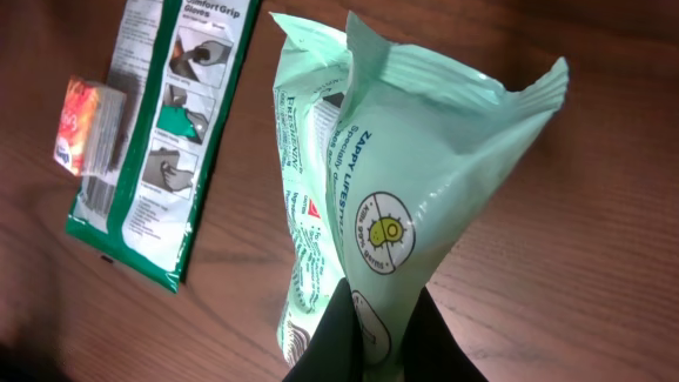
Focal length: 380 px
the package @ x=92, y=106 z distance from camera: 0.30m.
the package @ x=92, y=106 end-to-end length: 0.08m.
